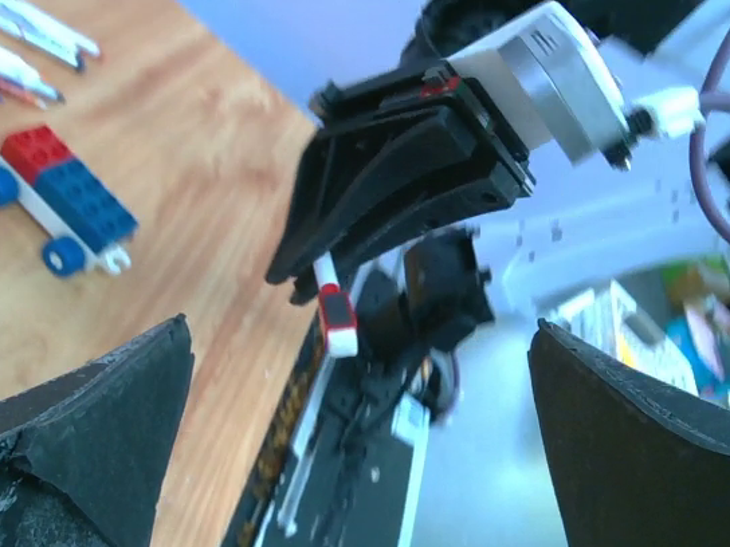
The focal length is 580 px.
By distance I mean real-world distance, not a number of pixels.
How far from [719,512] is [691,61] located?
326 millimetres

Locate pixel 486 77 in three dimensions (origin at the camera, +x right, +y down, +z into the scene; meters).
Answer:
(0.048, -0.078, 0.230)

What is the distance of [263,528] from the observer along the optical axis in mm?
403

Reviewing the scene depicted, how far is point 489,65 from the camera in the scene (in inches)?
8.79

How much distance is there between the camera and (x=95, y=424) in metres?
0.095

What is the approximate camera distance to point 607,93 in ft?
0.649

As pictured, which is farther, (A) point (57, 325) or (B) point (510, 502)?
(B) point (510, 502)

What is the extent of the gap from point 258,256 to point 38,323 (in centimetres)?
20.6

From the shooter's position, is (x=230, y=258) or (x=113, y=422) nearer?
(x=113, y=422)

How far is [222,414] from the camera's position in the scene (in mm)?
427

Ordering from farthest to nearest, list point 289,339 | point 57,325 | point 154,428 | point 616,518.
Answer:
point 289,339 → point 57,325 → point 154,428 → point 616,518

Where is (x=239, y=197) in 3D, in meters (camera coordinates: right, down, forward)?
(-0.122, -0.074, 0.562)

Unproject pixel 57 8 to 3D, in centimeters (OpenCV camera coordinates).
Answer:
(-28.5, -24.6, 53.0)

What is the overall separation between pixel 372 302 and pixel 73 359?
297 mm

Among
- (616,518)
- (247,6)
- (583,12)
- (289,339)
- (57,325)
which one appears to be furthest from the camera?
(247,6)

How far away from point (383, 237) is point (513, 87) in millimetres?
92

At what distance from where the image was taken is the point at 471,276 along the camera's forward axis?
0.466 meters

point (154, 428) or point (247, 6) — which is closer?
point (154, 428)

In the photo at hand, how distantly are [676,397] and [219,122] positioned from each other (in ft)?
1.878

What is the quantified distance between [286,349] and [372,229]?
251 millimetres

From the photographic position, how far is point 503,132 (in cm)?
24.8

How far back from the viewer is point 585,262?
45.0cm

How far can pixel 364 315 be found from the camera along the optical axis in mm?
574
